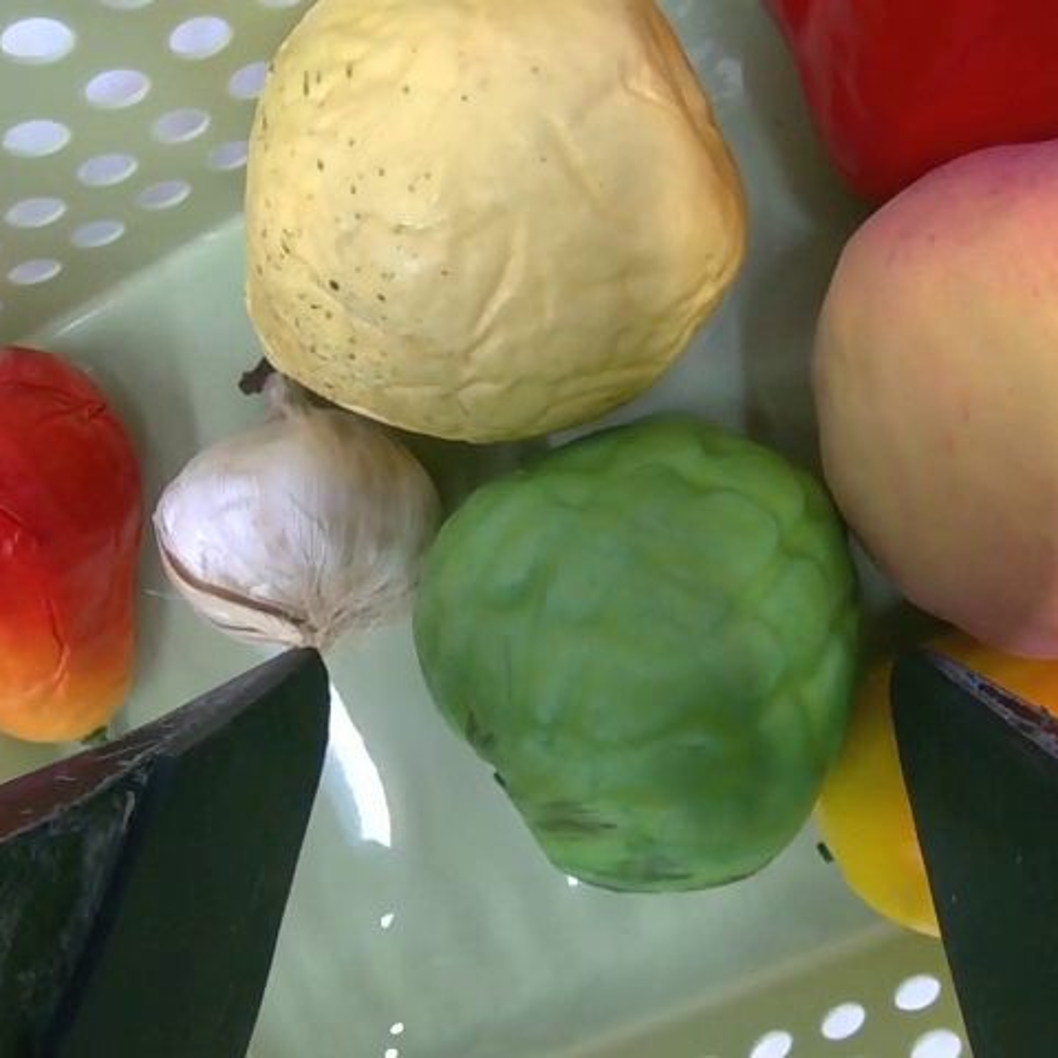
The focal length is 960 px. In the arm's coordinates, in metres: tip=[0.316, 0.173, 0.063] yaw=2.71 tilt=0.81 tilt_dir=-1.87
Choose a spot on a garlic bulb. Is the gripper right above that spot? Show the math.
Garlic bulb: pixel (300, 508)
Going straight down, the gripper lands at: (610, 666)
Gap right in the image ≈ -0.050 m
Gap up in the image ≈ 0.024 m
Image right, in the arm's axes = (cos(yaw), sin(yaw)) = (cos(2.71), sin(2.71)) = (-0.908, 0.418)
Image up, in the arm's axes = (-sin(yaw), cos(yaw)) = (-0.418, -0.908)
Move = gap right · image right + gap up · image up = -0.050 · (-0.908, 0.418) + 0.024 · (-0.418, -0.908) = (0.035, -0.043) m
Target = tip + move = (0.316, 0.173) + (0.035, -0.043) = (0.351, 0.130) m
Distance to move = √(0.035² + (-0.043)²) = 0.055 m
Lined up (within 0.02 m)? 0.055 ≥ 0.02, so no
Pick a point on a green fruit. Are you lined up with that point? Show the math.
Green fruit: pixel (638, 618)
Going straight down, the gripper lands at: (610, 666)
Gap right in the image ≈ 0.008 m
Gap up in the image ≈ 0.011 m
Image right, in the arm's axes = (cos(yaw), sin(yaw)) = (cos(2.71), sin(2.71)) = (-0.908, 0.418)
Image up, in the arm's axes = (-sin(yaw), cos(yaw)) = (-0.418, -0.908)
Move = gap right · image right + gap up · image up = 0.008 · (-0.908, 0.418) + 0.011 · (-0.418, -0.908) = (-0.012, -0.007) m
Target = tip + move = (0.316, 0.173) + (-0.012, -0.007) = (0.304, 0.166) m
Distance to move = √((-0.012)² + (-0.007)²) = 0.014 m
Lined up (within 0.02 m)? 0.014 < 0.02, so yes
